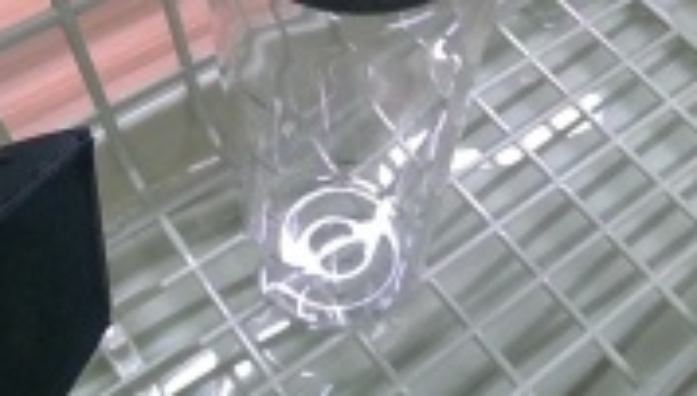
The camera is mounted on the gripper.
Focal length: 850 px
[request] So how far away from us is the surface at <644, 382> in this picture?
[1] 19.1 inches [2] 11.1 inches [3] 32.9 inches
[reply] [2]
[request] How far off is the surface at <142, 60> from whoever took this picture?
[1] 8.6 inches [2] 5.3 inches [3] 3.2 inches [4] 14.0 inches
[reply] [4]
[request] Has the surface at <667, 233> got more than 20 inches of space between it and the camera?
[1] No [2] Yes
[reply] [1]
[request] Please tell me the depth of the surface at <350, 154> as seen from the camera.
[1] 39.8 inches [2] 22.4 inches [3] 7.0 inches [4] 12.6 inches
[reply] [3]
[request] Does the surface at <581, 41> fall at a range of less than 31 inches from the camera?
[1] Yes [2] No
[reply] [1]
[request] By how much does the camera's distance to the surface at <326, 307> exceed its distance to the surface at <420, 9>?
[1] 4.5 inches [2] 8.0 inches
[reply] [1]
